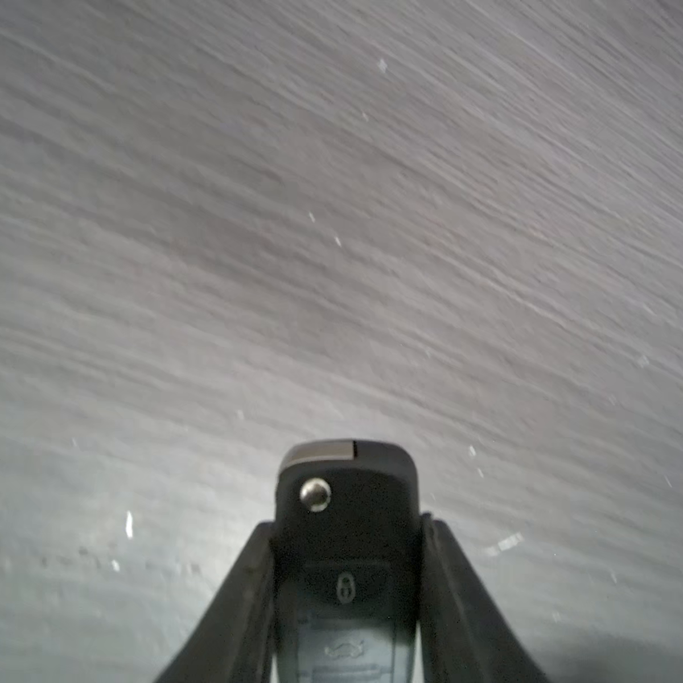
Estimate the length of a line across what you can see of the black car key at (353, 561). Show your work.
Physical size: about 3.1 cm
Edge pixels: (275, 561), (420, 561)
Size in pixels = 420 - 275 = 145 px
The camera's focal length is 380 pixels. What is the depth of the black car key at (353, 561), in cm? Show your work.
Distance = focal length * physical size / size in pixels = 380 * 3.1 / 145 = 8.1 cm
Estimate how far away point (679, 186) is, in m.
0.206
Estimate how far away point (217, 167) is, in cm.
15.2
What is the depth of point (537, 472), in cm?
20.6
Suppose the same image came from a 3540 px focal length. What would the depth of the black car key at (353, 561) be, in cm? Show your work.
Distance = focal length * physical size / size in pixels = 3540 * 3.1 / 145 = 75.7 cm
